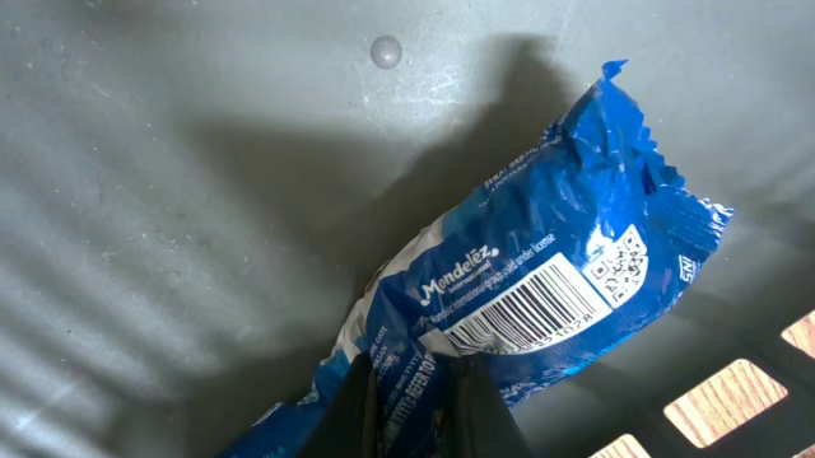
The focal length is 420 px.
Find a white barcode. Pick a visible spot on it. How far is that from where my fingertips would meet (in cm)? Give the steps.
Where the fingertips would meet: pixel (405, 376), depth ≈ 9.5 cm
White barcode: pixel (548, 309), depth ≈ 7.8 cm
Forward = object depth - fingertip depth = 7.8 - 9.5 = -1.7 cm
Right of the fingertips ≈ 2.7 cm
Down from the fingertips ≈ -1.9 cm
Straight-line distance = √(forward² + right² + down²) = √((-1.7)² + 2.7² + (-1.9)²) = 3.7 cm
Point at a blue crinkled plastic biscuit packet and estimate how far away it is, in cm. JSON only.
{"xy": [562, 258], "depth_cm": 7.4}
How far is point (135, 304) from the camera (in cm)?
10.2
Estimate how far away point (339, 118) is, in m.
0.093
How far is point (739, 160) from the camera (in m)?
0.108
